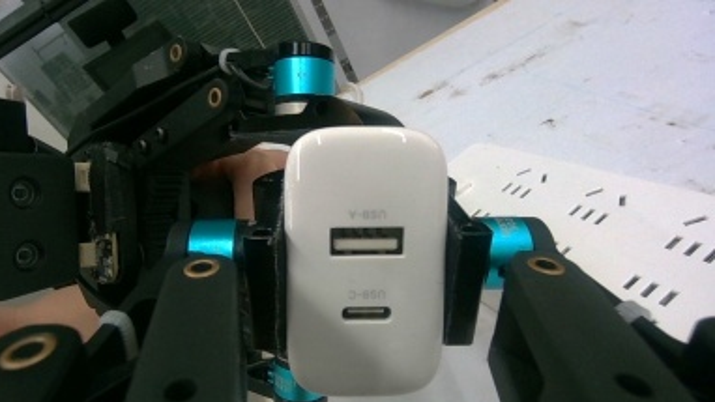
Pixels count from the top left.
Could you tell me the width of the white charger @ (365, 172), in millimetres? 34 millimetres
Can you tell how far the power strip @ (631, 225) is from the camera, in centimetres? 17.7 centimetres
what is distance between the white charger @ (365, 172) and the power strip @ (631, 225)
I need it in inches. 6.2 inches
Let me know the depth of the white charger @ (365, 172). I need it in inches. 3.4 inches
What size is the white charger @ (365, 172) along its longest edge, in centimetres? 5.8 centimetres
